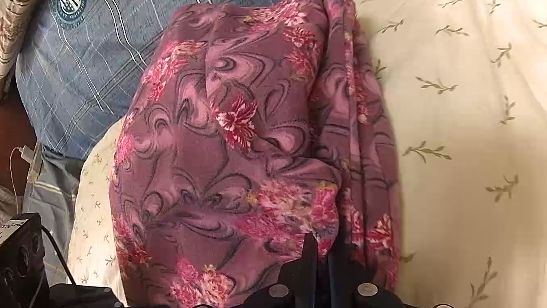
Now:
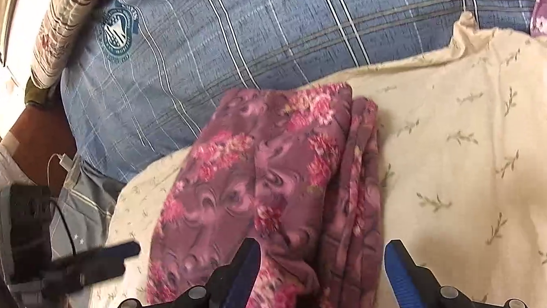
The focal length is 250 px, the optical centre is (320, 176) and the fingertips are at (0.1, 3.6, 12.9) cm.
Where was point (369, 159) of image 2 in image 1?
[359, 50]
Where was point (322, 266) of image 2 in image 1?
[336, 161]
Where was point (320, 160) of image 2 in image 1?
[299, 53]
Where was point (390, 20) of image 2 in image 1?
out of view
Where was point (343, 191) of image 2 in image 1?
[339, 72]
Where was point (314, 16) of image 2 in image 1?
out of view
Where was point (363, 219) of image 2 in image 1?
[366, 107]
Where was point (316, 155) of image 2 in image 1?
[295, 47]
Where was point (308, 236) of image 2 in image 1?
[303, 132]
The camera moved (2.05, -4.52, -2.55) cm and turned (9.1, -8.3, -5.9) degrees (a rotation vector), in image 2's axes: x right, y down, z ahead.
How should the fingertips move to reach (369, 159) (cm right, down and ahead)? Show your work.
Match in image 1: (359, 50)
Lens distortion: too large to triangulate
Depth ≈ 19.1 cm
Right of the camera = (x - centre x) · depth / focal length = (369 - 320) · 19.1 / 250 = 3.7 cm
Down from the camera = (y - centre y) · depth / focal length = (159 - 176) · 19.1 / 250 = -1.3 cm
Offset = (right, down, depth) - fingertips = (3.7, -1.3, 19.1) - (0.1, 3.6, 12.9) = (3.6, -4.9, 6.2) cm
Is that point where the fingertips would close? no
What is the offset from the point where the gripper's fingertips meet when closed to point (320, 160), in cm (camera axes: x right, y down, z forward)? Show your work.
Match in image 1: (299, 53)
Lens distortion: too large to triangulate
Depth ≈ 17.4 cm
Right of the camera = (x - centre x) · depth / focal length = (320 - 320) · 17.4 / 250 = 0.0 cm
Down from the camera = (y - centre y) · depth / focal length = (160 - 176) · 17.4 / 250 = -1.1 cm
Offset = (right, down, depth) - fingertips = (0.0, -1.1, 17.4) - (0.1, 3.6, 12.9) = (-0.1, -4.7, 4.5) cm
Is that point where the fingertips would close? no
